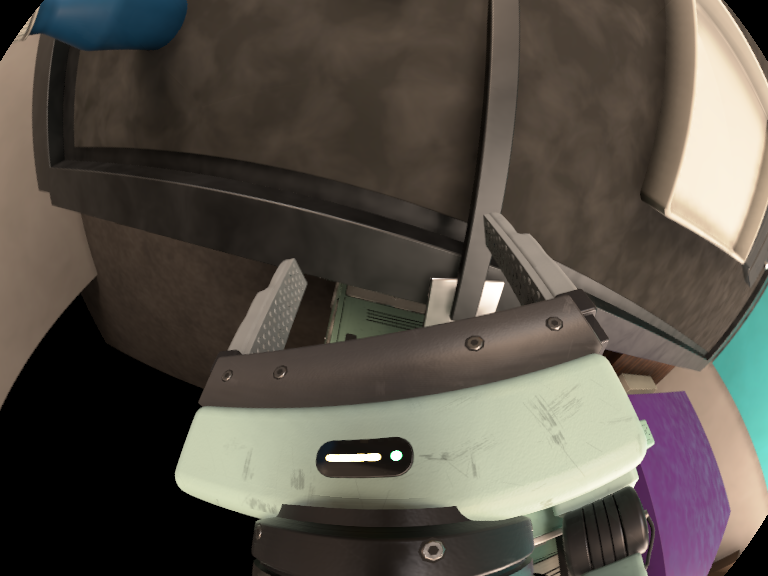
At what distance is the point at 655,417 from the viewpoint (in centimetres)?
44.7

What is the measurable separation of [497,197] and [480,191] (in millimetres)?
15

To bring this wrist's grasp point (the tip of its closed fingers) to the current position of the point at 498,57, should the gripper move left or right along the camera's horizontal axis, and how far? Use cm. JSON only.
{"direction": "right", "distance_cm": 7.6}

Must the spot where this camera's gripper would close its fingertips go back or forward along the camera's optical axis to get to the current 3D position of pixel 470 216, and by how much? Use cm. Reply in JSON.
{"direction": "forward", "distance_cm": 3.9}

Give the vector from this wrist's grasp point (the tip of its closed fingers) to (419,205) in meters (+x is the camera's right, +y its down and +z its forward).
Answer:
(0.026, -0.046, 0.060)

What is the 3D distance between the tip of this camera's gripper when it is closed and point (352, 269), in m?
0.078

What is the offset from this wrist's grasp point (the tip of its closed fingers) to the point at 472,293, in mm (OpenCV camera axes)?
(73, 26, 70)

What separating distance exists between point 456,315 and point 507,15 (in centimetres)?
25.3

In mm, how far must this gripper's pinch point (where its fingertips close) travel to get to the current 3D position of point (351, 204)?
89

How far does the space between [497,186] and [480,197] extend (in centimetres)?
1.6

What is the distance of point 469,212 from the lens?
0.631 feet

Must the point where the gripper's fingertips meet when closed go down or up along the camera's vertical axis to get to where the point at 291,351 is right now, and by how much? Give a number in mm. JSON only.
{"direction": "down", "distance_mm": 40}

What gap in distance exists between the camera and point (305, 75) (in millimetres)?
146

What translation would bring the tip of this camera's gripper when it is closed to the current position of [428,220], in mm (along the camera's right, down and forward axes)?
(36, -37, 76)

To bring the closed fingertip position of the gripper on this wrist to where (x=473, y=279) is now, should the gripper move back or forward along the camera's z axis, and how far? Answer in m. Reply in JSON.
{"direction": "forward", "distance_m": 0.063}

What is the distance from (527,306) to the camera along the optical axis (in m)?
0.062

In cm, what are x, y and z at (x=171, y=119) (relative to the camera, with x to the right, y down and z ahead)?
(-18.7, -14.9, 15.0)

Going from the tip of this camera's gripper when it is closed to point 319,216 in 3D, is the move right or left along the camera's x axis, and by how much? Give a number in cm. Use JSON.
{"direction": "left", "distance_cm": 5.1}

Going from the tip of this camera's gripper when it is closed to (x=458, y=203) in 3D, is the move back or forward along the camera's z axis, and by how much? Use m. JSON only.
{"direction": "forward", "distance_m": 0.057}

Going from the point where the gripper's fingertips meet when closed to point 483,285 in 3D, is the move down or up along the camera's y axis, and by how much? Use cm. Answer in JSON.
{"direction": "down", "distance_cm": 2.0}
